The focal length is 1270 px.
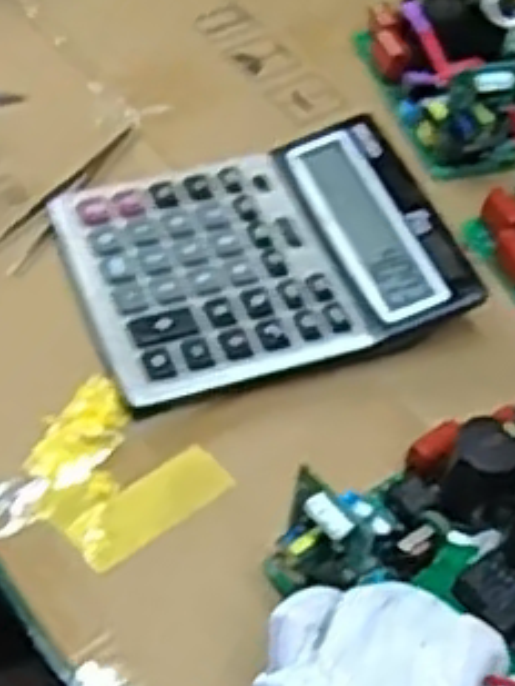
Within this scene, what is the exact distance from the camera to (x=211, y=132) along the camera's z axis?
739 millimetres

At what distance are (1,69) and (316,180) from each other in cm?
22.0

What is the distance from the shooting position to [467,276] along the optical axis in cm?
63.4

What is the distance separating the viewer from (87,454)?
57.9cm

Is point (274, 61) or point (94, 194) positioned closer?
point (94, 194)

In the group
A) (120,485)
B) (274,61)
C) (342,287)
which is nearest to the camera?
(120,485)

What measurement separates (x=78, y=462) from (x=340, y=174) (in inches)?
8.63

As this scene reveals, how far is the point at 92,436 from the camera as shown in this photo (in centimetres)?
58.5

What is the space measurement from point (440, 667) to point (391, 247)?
25.9cm

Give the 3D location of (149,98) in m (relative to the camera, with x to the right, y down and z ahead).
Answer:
(-0.065, -0.147, 0.755)

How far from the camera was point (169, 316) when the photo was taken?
2.020ft

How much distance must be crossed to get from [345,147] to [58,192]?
15.9 cm

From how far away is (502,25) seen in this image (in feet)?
2.40

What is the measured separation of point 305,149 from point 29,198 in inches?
6.03

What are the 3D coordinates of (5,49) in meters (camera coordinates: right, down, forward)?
(-0.157, -0.183, 0.781)

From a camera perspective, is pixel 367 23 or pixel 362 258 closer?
pixel 362 258

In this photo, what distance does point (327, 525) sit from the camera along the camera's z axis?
0.49 metres

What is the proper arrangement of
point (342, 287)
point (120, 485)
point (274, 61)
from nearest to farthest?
point (120, 485), point (342, 287), point (274, 61)

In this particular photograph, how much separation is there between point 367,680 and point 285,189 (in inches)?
12.14

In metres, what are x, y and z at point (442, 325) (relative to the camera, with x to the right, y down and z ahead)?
(0.093, -0.009, 0.634)

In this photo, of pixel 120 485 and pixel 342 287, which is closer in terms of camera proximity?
pixel 120 485

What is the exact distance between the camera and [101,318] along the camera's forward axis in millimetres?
615

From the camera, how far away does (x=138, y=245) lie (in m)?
0.65
